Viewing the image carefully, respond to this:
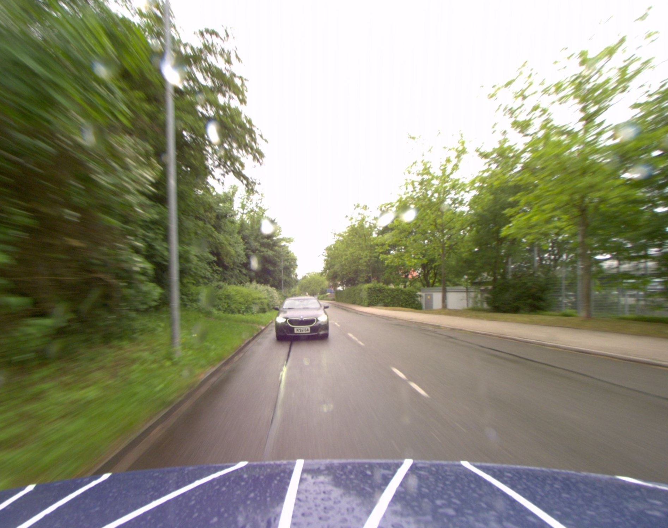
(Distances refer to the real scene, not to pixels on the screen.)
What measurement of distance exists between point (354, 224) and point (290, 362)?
4190 centimetres

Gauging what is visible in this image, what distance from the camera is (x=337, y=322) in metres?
18.2

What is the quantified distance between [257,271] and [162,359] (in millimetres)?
31403

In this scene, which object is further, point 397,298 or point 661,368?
point 397,298

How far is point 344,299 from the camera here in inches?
2213

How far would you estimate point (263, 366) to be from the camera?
7.26 metres

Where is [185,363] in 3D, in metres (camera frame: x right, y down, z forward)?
(-3.29, 2.17, 6.59)

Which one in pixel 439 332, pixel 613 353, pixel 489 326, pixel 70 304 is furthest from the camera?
pixel 489 326

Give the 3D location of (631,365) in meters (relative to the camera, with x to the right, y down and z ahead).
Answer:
(6.55, 2.30, 7.69)

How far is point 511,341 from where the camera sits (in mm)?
10986

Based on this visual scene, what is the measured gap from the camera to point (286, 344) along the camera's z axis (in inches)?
419

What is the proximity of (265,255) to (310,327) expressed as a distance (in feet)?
89.8

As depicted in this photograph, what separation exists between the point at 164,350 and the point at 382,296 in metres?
30.1

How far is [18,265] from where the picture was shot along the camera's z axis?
12.2 feet

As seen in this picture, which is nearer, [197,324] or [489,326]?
[197,324]

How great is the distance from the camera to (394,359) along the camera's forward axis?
25.4 feet

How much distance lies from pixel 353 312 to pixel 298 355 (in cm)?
1945

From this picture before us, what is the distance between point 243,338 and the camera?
34.8 ft

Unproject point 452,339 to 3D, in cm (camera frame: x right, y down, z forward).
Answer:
(410, 268, 1154)

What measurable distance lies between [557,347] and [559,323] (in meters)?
4.84

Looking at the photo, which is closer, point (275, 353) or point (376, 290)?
point (275, 353)

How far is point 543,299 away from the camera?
18782mm

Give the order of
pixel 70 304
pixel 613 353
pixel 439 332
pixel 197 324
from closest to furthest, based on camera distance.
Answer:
1. pixel 70 304
2. pixel 613 353
3. pixel 197 324
4. pixel 439 332
